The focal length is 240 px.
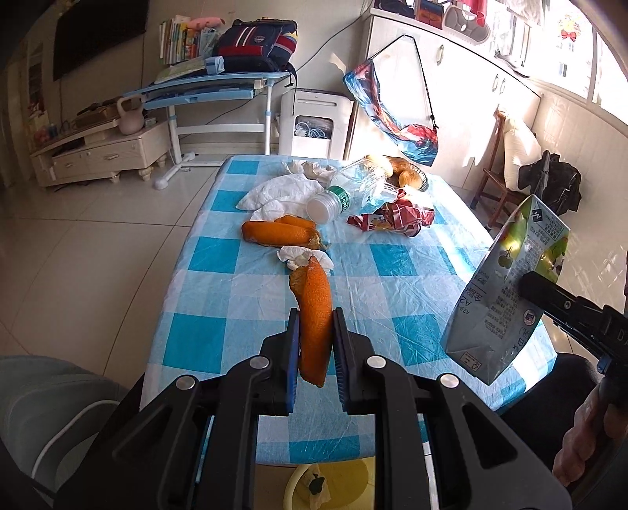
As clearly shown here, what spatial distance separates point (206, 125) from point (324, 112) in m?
0.674

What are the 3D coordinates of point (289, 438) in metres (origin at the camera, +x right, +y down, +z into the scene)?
(-0.017, 0.137, 0.142)

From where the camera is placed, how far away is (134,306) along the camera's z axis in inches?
24.77

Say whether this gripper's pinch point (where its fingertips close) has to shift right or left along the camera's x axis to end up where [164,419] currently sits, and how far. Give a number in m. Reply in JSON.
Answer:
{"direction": "left", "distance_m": 0.043}

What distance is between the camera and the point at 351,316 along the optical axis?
23.0cm

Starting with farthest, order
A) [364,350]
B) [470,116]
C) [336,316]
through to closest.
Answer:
[470,116] → [336,316] → [364,350]

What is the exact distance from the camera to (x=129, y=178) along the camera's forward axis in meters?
1.172

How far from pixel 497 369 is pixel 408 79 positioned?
126.9 cm

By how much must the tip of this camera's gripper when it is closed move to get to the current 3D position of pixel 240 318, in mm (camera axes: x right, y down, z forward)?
(-66, 25, 83)

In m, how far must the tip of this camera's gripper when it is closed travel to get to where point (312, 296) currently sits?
0.020

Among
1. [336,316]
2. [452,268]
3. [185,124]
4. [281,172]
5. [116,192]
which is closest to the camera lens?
[336,316]

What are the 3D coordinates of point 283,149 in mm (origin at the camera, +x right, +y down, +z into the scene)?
(-152, -561, 1208)

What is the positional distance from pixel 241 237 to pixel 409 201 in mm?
221

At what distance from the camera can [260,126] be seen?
3.764ft

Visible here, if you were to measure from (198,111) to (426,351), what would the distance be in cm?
162.4

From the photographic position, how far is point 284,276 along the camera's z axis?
257 millimetres

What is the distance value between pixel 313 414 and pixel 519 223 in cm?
20.2

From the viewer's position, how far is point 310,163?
0.370 m

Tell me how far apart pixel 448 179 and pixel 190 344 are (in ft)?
5.119

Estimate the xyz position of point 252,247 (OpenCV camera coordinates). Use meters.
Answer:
(-0.071, -0.008, 0.281)

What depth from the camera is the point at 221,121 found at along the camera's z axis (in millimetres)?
1250

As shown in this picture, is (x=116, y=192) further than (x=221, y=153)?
No

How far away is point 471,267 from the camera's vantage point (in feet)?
0.980

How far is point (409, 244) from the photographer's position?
0.320 m

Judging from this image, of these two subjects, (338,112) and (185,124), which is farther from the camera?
(185,124)

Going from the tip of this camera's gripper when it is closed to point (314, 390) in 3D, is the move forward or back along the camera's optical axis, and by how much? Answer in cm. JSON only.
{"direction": "forward", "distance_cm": 4.2}
